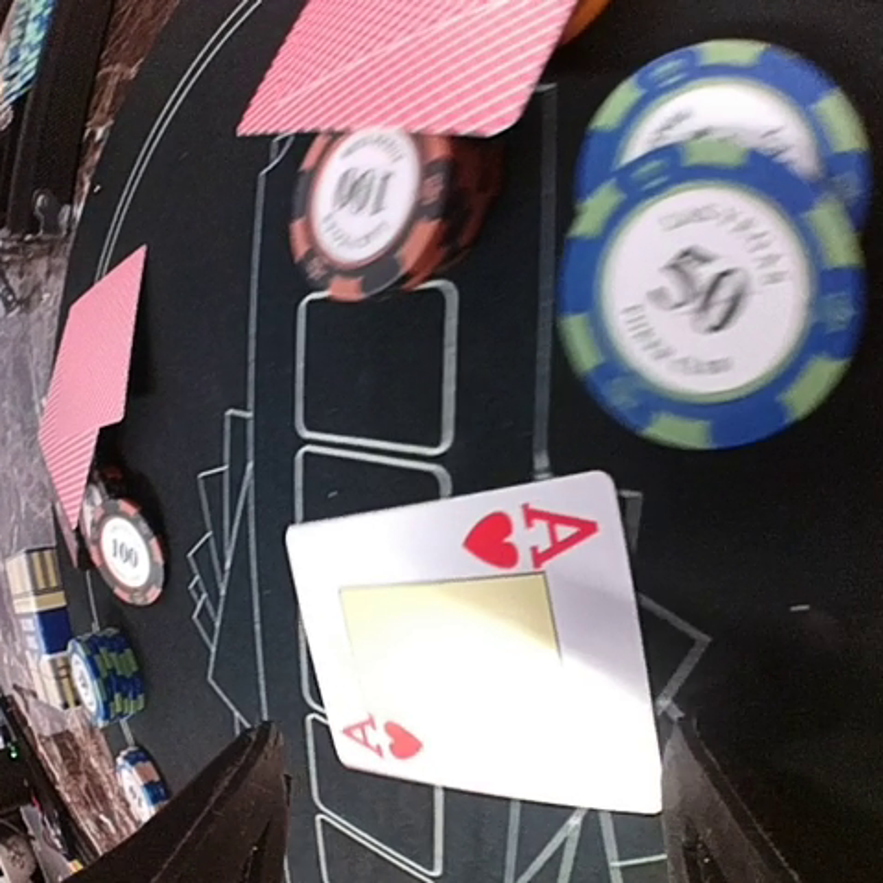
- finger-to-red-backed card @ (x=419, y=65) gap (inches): 5
